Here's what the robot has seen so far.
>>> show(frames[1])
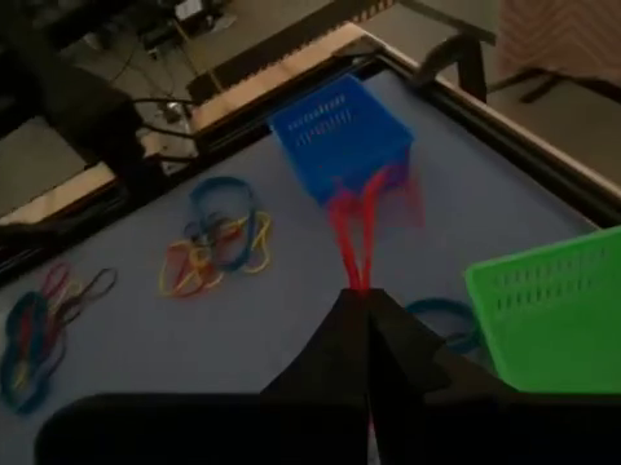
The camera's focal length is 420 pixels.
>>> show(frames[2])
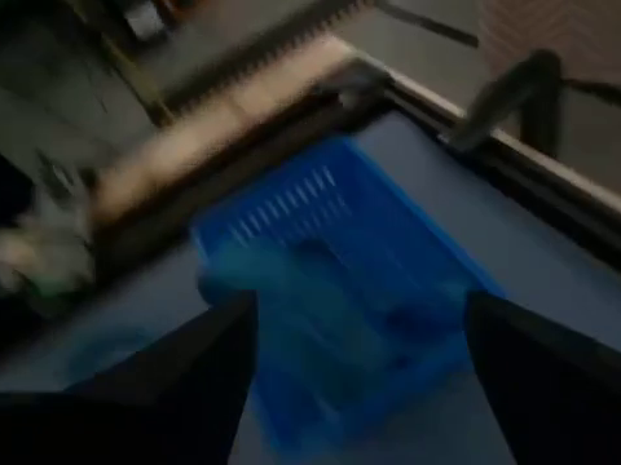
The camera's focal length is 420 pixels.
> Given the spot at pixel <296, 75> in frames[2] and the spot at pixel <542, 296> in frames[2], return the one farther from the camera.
the spot at pixel <296, 75> in frames[2]
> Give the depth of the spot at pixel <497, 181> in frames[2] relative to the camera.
10.5 inches
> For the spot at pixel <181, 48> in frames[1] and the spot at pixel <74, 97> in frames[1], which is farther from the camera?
the spot at pixel <181, 48> in frames[1]
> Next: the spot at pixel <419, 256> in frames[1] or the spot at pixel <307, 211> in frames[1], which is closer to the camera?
the spot at pixel <419, 256> in frames[1]
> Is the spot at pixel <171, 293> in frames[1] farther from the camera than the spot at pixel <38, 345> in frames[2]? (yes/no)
yes
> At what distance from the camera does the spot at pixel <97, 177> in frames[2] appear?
18.4 inches
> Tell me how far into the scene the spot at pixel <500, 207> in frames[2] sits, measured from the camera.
10.1 inches
